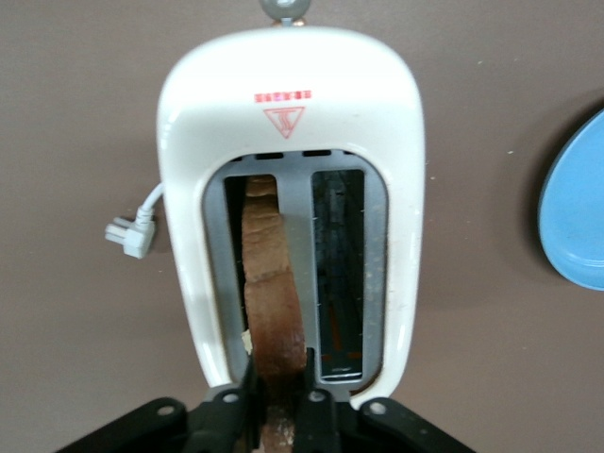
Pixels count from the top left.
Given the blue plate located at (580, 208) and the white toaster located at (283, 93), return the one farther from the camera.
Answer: the blue plate
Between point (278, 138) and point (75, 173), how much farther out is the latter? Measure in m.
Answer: 0.165 m
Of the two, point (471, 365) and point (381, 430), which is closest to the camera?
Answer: point (381, 430)
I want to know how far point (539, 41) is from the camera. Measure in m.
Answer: 0.297 m
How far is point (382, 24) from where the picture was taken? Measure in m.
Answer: 0.289 m
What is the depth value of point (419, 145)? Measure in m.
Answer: 0.172 m
